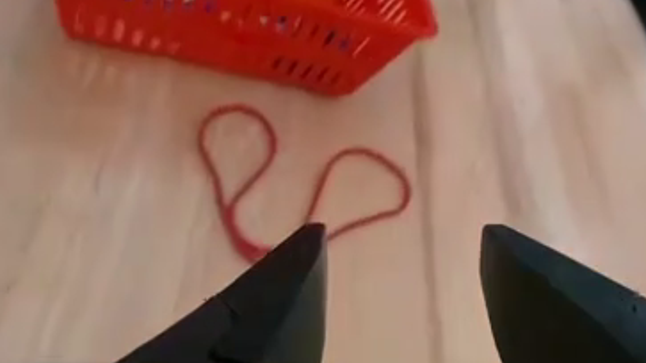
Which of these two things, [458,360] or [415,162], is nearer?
[458,360]

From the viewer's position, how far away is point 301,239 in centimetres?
9.9

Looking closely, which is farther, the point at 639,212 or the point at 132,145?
the point at 639,212

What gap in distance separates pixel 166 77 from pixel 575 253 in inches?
8.14

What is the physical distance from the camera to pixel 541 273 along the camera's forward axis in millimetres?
81

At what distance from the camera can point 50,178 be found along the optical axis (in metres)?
0.194

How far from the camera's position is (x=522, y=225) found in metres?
0.273

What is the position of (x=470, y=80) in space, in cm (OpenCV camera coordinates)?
(8.4, -5.7, 32.1)

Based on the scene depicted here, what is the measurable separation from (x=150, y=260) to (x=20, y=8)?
0.117m

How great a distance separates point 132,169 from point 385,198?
0.338 ft

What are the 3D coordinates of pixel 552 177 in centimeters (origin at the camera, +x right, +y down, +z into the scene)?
(12.3, -0.2, 30.3)

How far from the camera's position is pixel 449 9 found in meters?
0.355

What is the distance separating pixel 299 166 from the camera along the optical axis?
0.239 m

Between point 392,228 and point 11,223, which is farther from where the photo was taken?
point 392,228

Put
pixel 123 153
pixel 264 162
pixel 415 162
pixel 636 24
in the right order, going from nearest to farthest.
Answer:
pixel 123 153 < pixel 264 162 < pixel 415 162 < pixel 636 24

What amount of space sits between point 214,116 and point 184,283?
0.073 metres

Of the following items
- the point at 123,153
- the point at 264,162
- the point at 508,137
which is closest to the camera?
the point at 123,153

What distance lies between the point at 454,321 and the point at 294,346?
0.165 meters

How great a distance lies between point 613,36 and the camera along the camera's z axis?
17.01 inches

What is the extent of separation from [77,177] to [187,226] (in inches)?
1.58

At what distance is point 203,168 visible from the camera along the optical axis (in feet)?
0.721

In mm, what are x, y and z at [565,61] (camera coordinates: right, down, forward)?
(165, -82, 379)

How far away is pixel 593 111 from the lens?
0.358m
